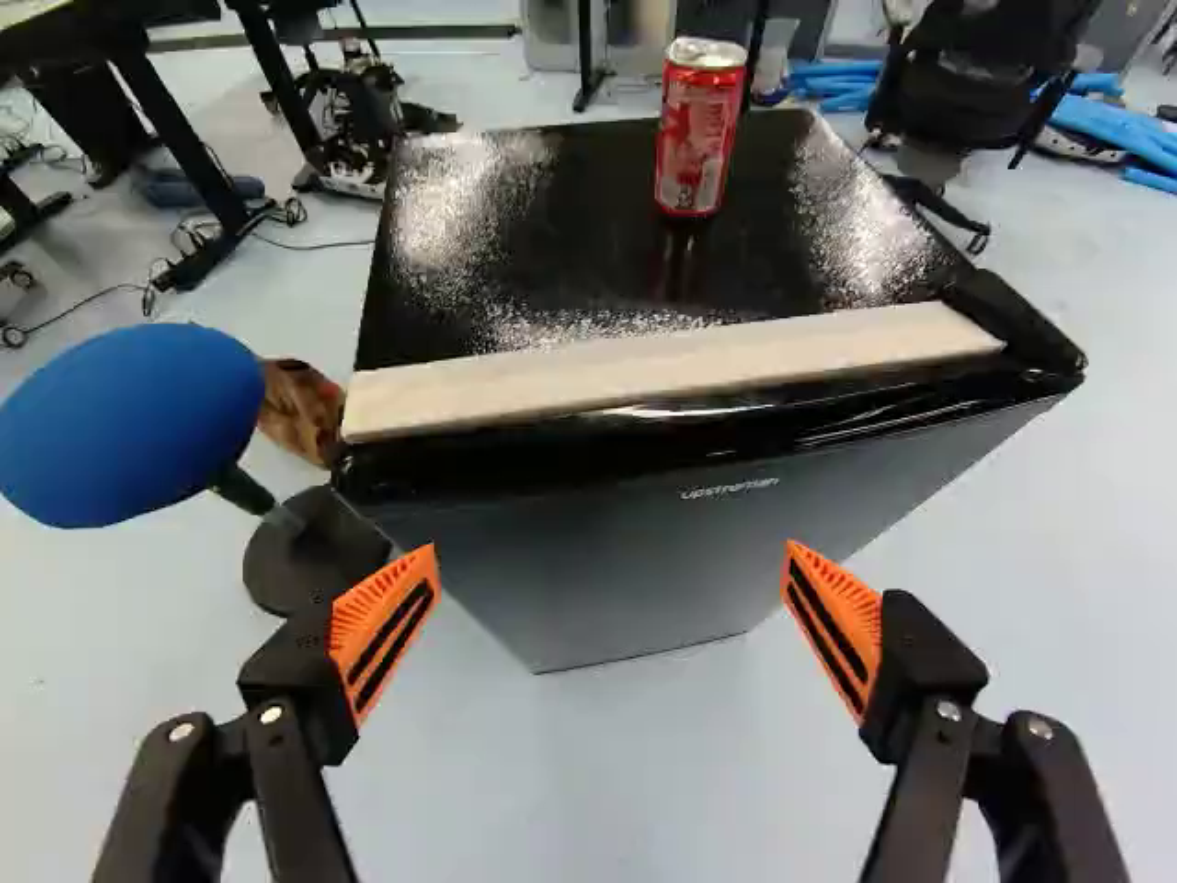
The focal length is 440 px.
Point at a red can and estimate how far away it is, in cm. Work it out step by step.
Pixel: (699, 129)
Opposite edges: (659, 124), (734, 132)
Apparent span = sqrt((734 - 659)^2 + (132 - 124)^2) = 75 px
Physical span ≈ 5.6 cm
Depth = focal length * physical span / apparent span = 440 * 5.6 / 75 = 32.9 cm
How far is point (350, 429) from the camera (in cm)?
25.3
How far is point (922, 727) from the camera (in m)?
0.101
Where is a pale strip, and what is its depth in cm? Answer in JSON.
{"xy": [670, 368], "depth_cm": 28.0}
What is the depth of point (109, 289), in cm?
160.5
